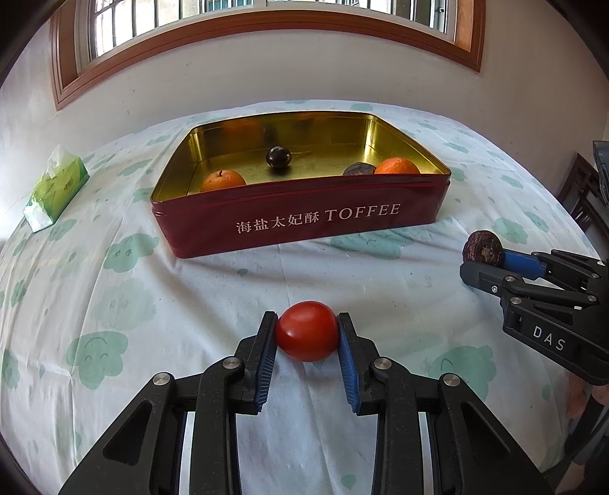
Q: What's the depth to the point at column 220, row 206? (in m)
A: Close to 0.137 meters.
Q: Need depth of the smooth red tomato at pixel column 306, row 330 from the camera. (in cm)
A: 10.0 centimeters from the camera.
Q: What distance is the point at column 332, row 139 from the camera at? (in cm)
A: 28.9 centimeters, roughly.
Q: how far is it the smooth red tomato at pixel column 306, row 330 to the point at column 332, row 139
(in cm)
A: Straight line: 27.3 centimeters.
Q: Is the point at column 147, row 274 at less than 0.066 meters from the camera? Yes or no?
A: no
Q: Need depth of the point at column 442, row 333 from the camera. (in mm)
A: Close to 124 millimeters.
